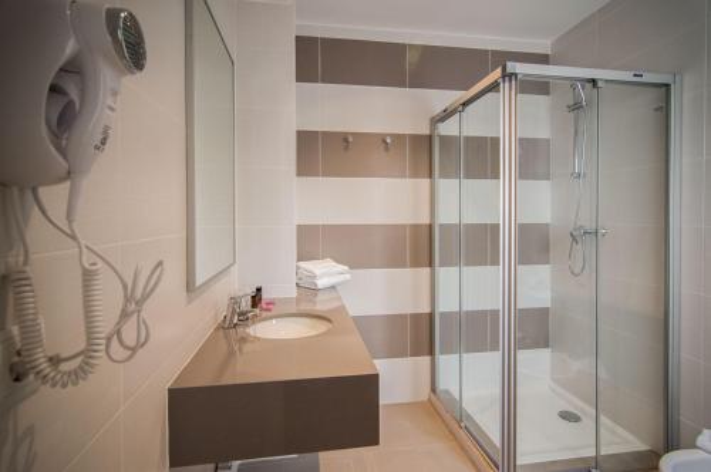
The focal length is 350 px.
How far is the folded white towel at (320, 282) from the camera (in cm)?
205.7
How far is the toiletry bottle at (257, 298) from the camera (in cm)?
162.4
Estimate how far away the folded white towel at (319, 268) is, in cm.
208.2
